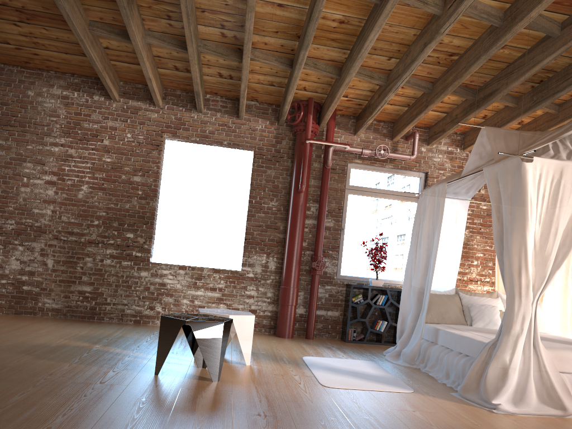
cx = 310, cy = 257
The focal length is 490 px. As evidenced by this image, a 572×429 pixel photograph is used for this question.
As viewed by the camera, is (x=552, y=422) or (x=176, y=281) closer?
(x=552, y=422)

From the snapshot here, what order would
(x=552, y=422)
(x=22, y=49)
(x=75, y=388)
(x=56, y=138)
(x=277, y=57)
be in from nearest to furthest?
(x=75, y=388)
(x=552, y=422)
(x=277, y=57)
(x=22, y=49)
(x=56, y=138)

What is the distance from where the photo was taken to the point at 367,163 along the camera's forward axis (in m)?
7.53

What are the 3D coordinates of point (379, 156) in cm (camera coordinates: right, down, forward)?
(100, -146, 718)

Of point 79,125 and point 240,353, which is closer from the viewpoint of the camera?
point 240,353

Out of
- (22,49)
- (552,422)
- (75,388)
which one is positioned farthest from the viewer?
(22,49)

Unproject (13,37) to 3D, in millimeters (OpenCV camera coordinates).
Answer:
(-3575, -2635, 5903)

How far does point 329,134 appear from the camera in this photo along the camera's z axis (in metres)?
7.16

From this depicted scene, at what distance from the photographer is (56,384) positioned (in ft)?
11.4

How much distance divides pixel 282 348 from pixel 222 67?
360cm

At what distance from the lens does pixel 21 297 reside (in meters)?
6.69

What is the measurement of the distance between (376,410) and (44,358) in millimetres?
2857

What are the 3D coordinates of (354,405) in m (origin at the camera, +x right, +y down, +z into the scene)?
(0.34, 1.11, 3.67)

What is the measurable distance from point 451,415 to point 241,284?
4134mm

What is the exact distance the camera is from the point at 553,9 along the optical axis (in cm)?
446

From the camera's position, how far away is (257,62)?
5989mm

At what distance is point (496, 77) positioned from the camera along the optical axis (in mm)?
5748

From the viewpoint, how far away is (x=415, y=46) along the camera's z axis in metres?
5.12

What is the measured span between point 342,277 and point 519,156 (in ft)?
12.5

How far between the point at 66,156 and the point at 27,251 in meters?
1.40

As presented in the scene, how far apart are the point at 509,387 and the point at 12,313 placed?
6.26 meters

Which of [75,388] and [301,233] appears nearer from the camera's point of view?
[75,388]

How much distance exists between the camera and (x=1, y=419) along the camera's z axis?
267 centimetres
